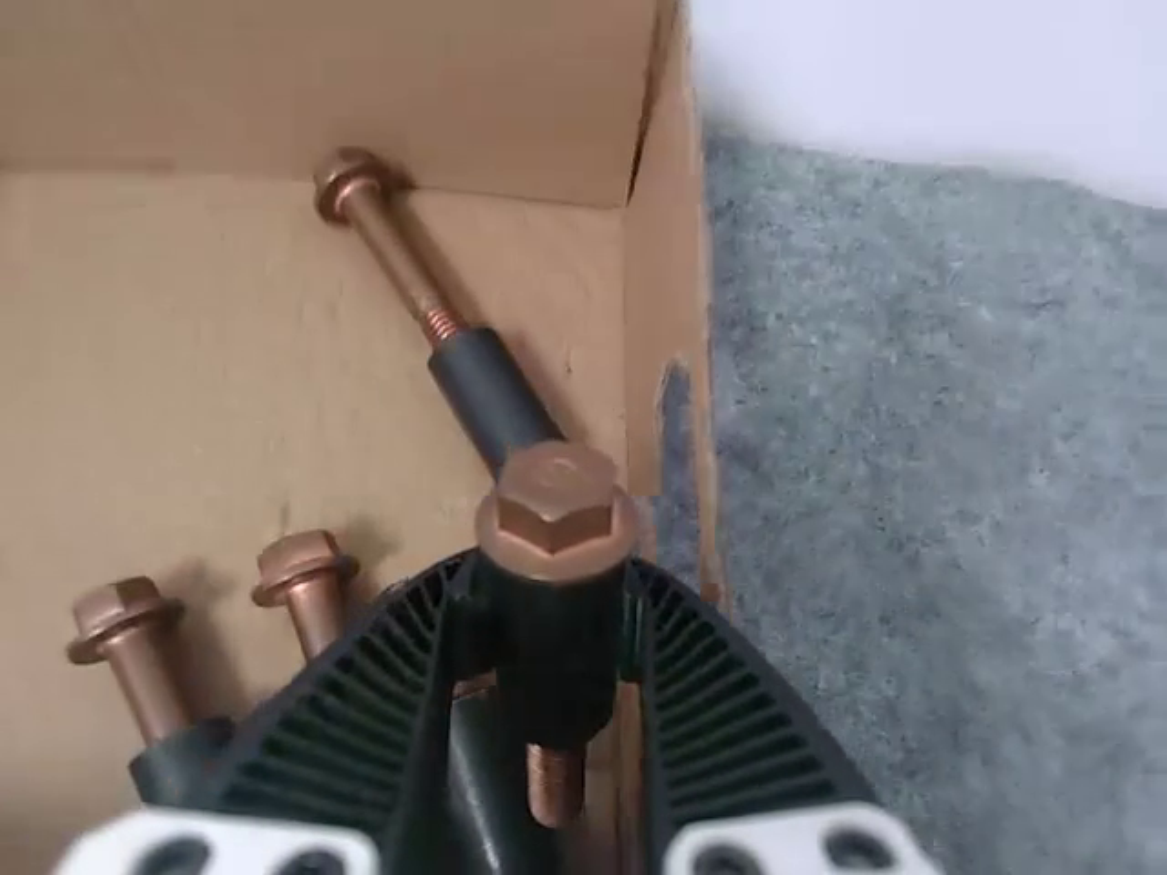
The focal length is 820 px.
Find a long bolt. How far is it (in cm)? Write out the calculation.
Location: (123, 618)
Edge pixels: (122, 579), (131, 714)
Apparent size = sqrt((131 - 122)^2 + (714 - 579)^2) = 135 px
True size ≈ 2.4 cm
Distance from the camera = focal length * true size / apparent size = 820 * 2.4 / 135 = 14.6 cm
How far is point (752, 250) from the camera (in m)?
0.22
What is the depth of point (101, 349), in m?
0.19
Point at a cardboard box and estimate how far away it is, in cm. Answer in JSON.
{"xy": [216, 391], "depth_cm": 18.5}
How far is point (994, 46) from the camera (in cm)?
20.2
